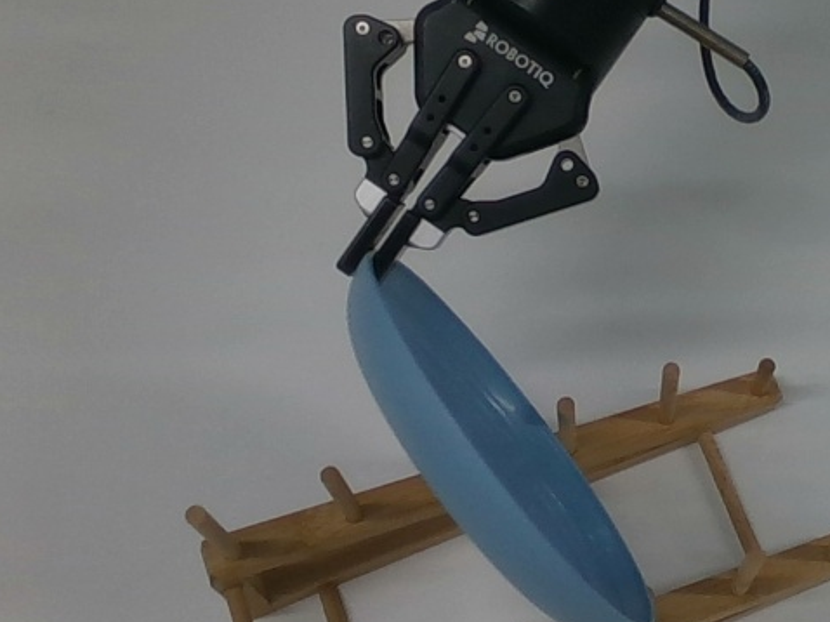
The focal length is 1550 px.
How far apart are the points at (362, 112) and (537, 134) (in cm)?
7.3
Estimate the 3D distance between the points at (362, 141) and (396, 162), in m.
0.017
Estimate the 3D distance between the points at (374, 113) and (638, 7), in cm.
11.8
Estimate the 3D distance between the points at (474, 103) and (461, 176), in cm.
3.1
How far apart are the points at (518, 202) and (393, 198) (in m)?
0.052
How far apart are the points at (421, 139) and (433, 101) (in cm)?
1.6
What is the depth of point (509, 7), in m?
0.622
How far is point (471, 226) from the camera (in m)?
0.640
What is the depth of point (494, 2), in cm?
62.8
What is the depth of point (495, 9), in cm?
64.0
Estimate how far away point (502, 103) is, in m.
0.635
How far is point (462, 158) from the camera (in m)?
0.636
